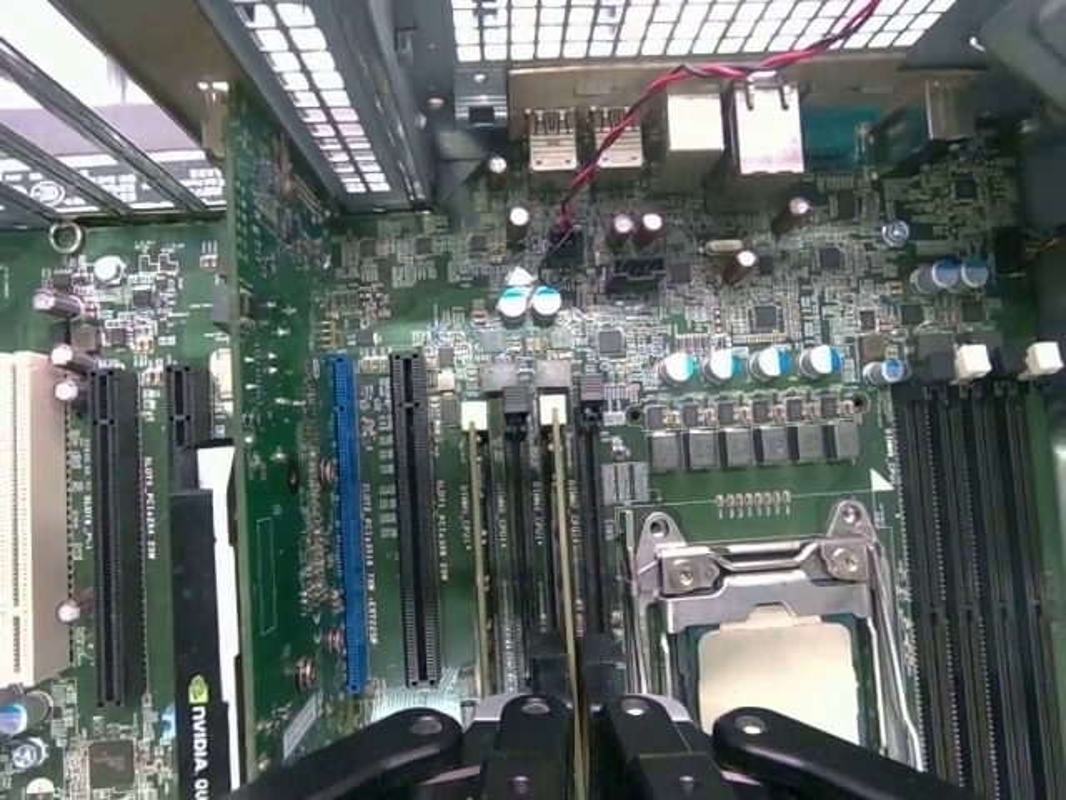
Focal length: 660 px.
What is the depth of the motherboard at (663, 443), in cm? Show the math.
Actual size ≈ 28.2 cm
Edge pixels: (56, 446), (1042, 442)
Size in pixels = √((1042 − 56)² + (446 − 442)²) = 986 px
Depth = focal length × actual size / size in pixels = 660 × 28.2 / 986 = 18.9 cm
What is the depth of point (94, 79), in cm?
12.2
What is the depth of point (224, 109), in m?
0.12
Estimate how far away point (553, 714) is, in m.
0.11
